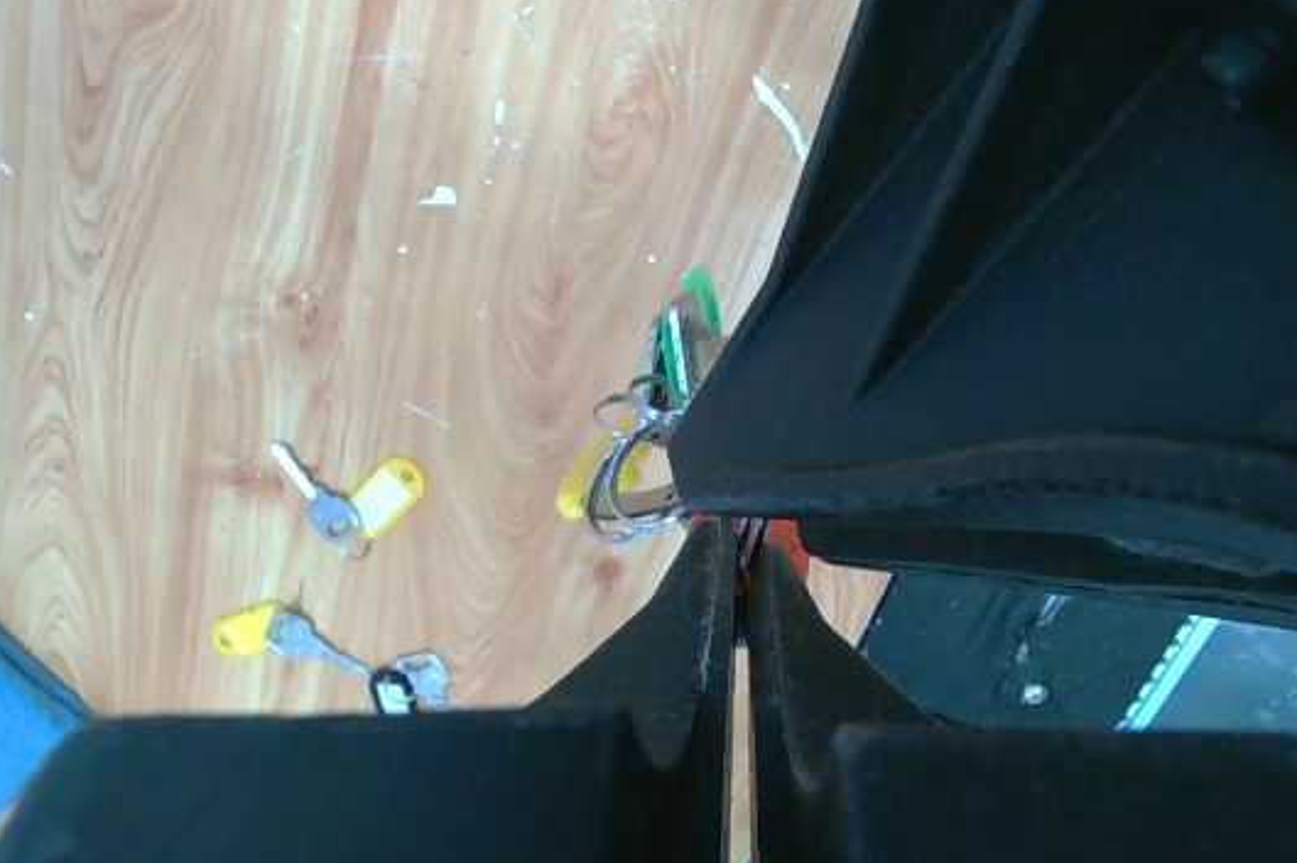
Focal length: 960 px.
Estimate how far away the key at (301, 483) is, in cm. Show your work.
Actual size ≈ 5.4 cm
Endpoints: (270, 452), (355, 537)
Apparent size = √((355 − 270)² + (537 − 452)²) = 120 px
Depth = focal length × actual size ÷ apparent size = 960 × 5.4 ÷ 120 = 43.2 cm
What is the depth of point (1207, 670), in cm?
40.5
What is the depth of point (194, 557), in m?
0.458
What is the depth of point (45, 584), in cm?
47.7
